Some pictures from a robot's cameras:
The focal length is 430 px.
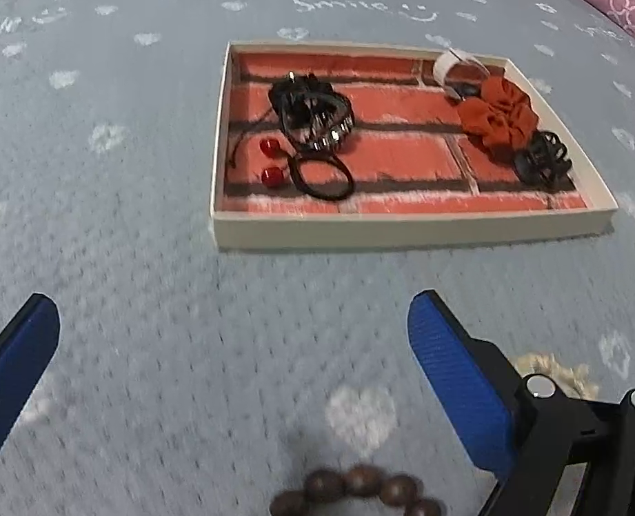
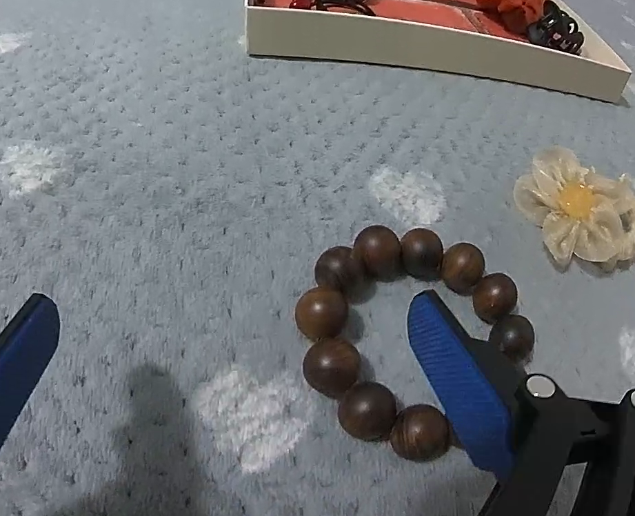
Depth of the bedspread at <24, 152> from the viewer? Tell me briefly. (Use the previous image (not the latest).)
Depth: 11.9 inches.
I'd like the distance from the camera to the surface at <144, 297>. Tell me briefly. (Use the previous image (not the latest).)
I'd estimate 9.6 inches.
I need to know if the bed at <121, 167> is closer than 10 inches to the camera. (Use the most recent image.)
yes
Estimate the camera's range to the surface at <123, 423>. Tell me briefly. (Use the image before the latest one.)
Around 7.8 inches.
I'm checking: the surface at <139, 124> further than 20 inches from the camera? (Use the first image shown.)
no
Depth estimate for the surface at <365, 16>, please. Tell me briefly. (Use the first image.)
Estimated at 21.2 inches.
